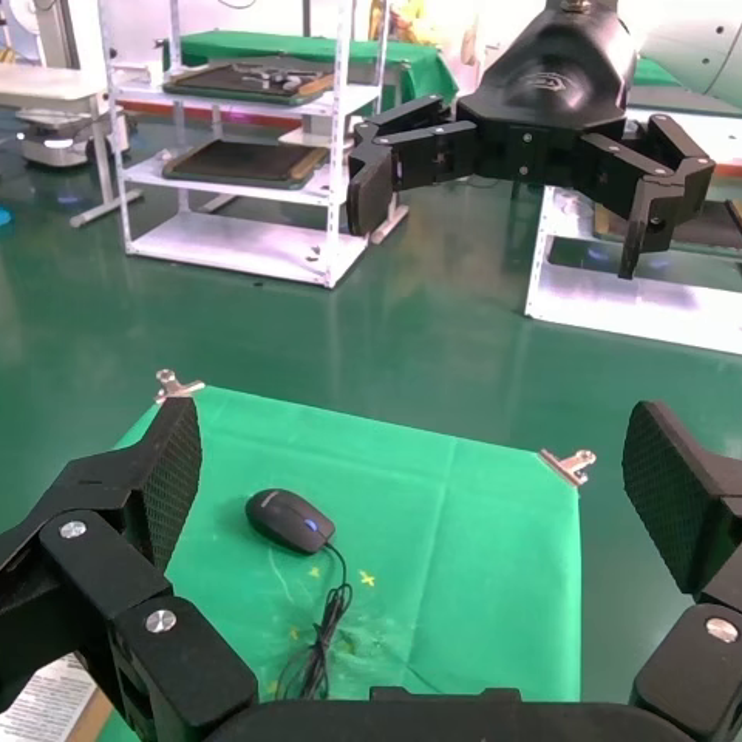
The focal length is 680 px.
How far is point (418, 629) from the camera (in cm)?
62.4
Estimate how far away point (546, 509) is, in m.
0.761
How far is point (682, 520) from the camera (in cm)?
13.2
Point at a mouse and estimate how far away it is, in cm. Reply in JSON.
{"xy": [285, 518], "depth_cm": 68.6}
